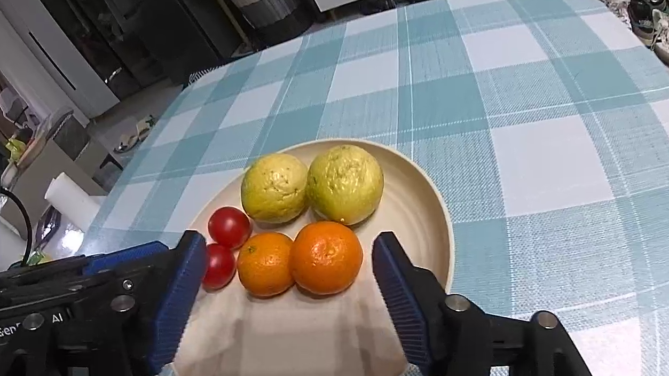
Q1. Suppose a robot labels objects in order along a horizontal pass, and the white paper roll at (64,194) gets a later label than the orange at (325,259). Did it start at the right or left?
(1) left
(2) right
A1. (2)

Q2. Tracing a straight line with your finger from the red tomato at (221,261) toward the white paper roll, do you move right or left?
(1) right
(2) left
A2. (2)

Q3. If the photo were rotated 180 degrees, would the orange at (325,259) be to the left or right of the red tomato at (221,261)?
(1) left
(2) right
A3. (1)

